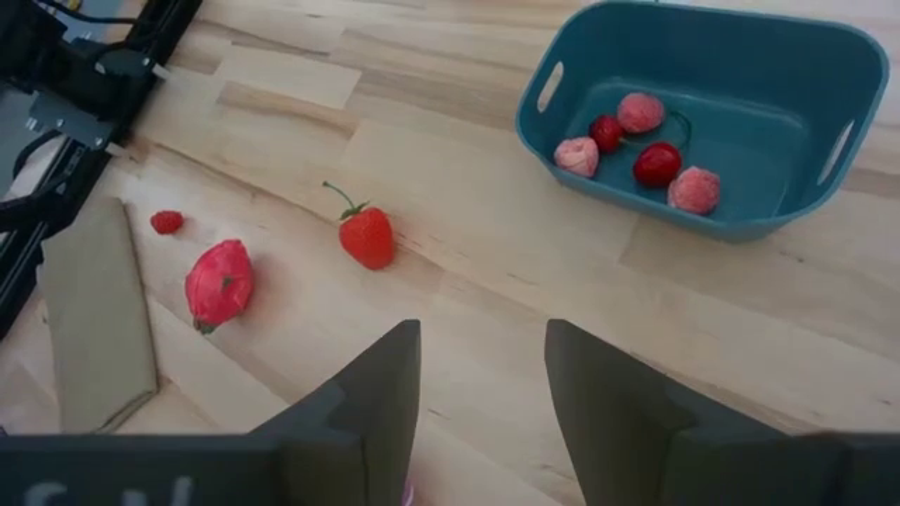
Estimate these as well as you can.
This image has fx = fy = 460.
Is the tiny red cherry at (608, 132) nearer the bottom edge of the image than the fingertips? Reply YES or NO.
NO
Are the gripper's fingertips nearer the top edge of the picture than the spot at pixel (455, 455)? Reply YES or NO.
YES
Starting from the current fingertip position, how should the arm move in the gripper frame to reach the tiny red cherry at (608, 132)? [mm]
88 to the right, then 29 up, then 192 forward
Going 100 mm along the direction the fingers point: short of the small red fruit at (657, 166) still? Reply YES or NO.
YES
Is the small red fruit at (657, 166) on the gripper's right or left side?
right
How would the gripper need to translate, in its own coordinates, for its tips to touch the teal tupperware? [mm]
167 to the right, then 60 up, then 167 forward
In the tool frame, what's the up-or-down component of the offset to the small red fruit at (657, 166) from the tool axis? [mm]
13 up
